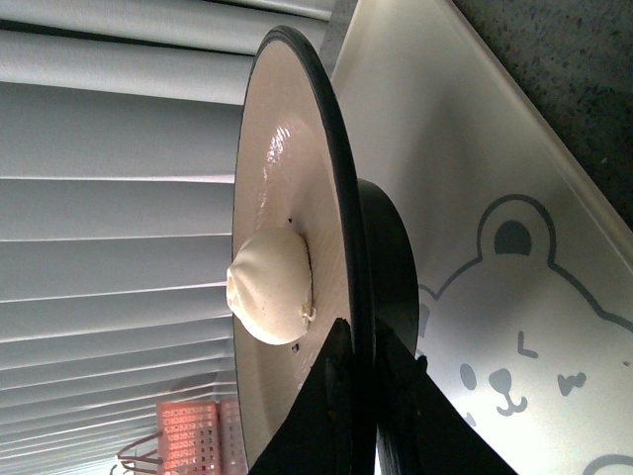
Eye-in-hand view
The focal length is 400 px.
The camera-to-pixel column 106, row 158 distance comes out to 35.8 centimetres.
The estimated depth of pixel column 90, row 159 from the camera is 35.4 centimetres.
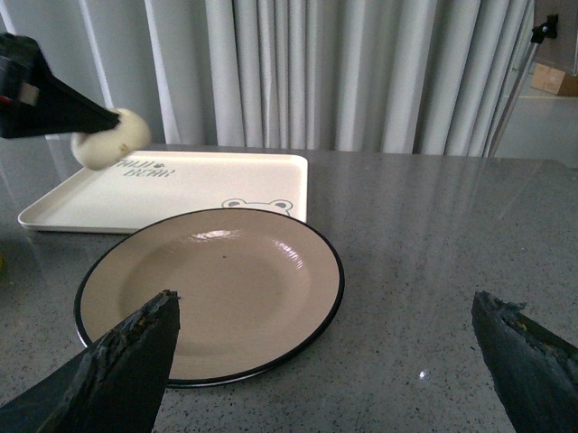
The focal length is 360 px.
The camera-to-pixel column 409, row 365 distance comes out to 28.4 centimetres.
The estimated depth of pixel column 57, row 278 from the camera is 36.8 centimetres.
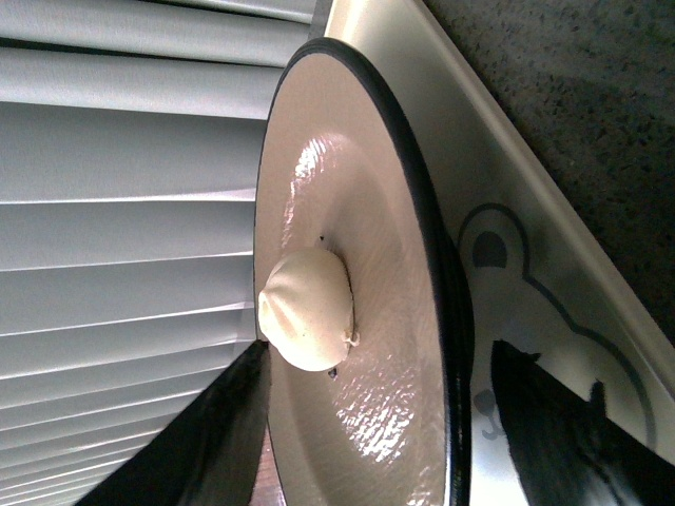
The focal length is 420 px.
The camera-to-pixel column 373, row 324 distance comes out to 16.5 centimetres.
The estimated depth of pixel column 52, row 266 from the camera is 43.4 centimetres.
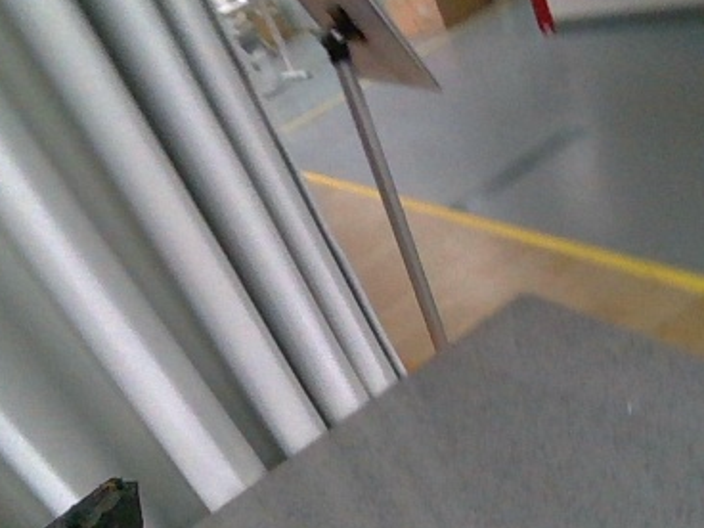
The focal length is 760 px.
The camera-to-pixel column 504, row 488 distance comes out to 47.7 centimetres.
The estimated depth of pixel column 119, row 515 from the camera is 9.3 centimetres.
